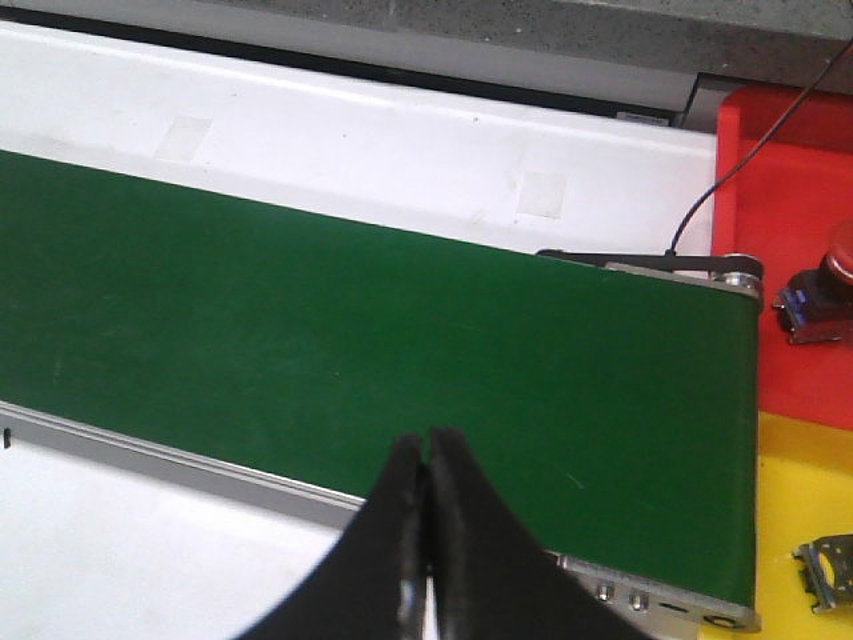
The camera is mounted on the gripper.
Question: Is the gripper positioned left of the red cap located at (840, 256)? Answer yes or no.
Answer: yes

Question: Going sideways, which direction moves the gripper toward the red tray located at (777, 212): right or left?
Answer: right

Question: Is the Euclidean distance from the gripper fingertips to the yellow tray located at (804, 456) at most 48 cm? Answer yes or no.
Answer: yes

